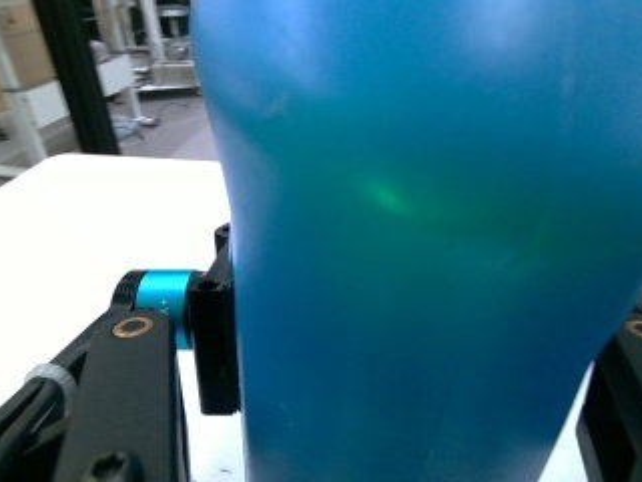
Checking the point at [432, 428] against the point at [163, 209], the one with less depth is the point at [432, 428].
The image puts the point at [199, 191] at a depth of 474 mm.
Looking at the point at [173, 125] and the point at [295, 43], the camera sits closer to the point at [295, 43].
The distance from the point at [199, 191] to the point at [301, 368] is 437 mm.
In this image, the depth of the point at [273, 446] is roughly 76 mm.
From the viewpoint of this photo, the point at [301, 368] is 63 mm away.
